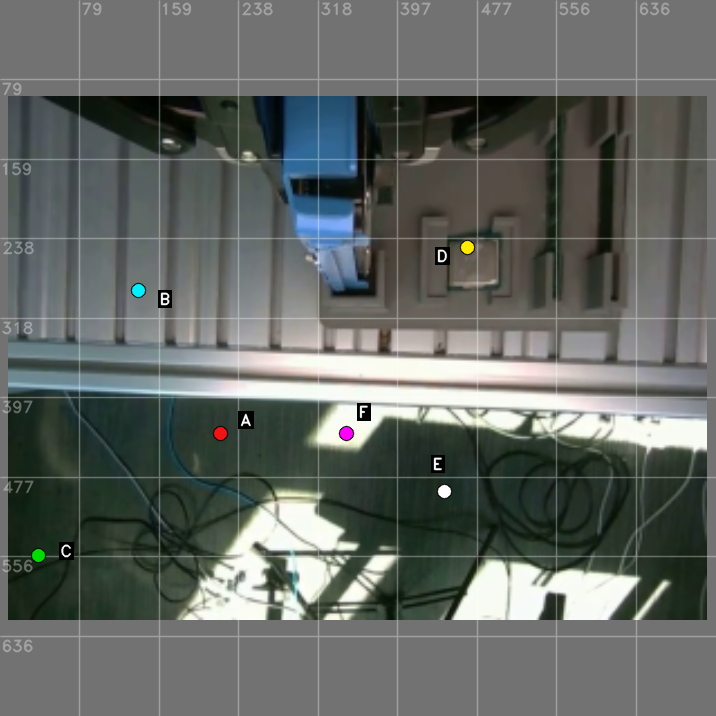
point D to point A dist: 104 cm.
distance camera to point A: 118 cm.
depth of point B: 32 cm.
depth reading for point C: 121 cm.
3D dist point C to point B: 131 cm.
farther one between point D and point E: Point E.
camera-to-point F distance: 117 cm.
